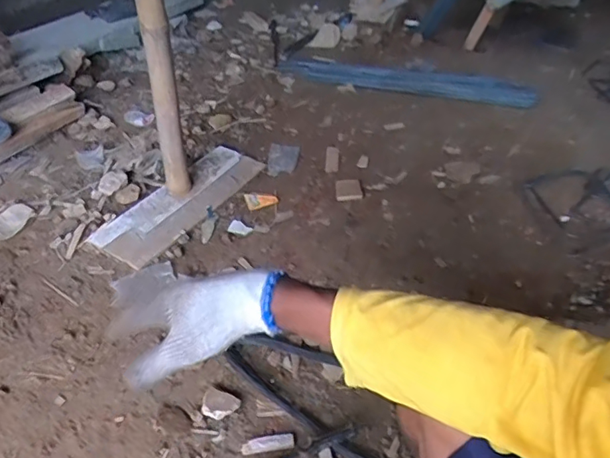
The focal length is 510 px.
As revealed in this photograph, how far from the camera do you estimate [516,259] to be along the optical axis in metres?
1.18

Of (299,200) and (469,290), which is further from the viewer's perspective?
(299,200)

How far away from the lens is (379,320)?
1.253ft

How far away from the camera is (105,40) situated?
2301mm

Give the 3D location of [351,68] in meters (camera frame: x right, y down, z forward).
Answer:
(0.186, -0.645, 2.037)

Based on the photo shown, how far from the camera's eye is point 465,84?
178.3 cm

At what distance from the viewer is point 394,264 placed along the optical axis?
117.6 cm

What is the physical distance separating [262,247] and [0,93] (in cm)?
116.2

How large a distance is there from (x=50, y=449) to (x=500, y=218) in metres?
1.07

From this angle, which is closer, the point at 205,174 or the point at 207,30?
the point at 205,174

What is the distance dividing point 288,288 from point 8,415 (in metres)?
0.76

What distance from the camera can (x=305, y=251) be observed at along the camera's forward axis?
1233mm

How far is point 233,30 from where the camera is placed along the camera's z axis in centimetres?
268.5

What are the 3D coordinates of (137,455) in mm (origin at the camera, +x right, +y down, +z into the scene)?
(-280, 378, 846)

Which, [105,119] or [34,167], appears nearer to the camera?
[34,167]

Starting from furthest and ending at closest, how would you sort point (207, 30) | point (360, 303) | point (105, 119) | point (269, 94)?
point (207, 30), point (269, 94), point (105, 119), point (360, 303)

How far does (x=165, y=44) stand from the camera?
113.2 cm

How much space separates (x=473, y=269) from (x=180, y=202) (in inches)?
30.46

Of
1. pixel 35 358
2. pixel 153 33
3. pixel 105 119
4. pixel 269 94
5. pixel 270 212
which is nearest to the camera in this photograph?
pixel 35 358

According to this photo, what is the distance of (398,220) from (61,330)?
0.80m

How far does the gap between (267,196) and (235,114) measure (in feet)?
1.84

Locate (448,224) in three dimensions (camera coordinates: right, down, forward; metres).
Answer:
(0.361, -0.012, 1.269)

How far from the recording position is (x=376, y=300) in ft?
1.28
